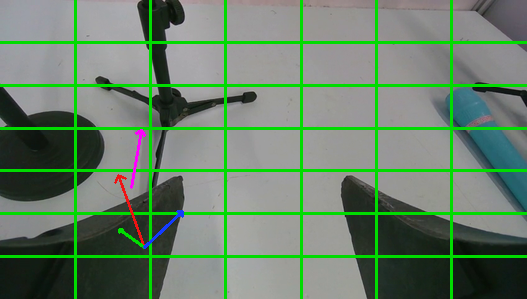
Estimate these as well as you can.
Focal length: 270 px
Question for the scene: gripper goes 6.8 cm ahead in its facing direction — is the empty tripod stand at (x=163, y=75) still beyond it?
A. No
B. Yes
B.
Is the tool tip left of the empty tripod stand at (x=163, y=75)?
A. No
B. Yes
A.
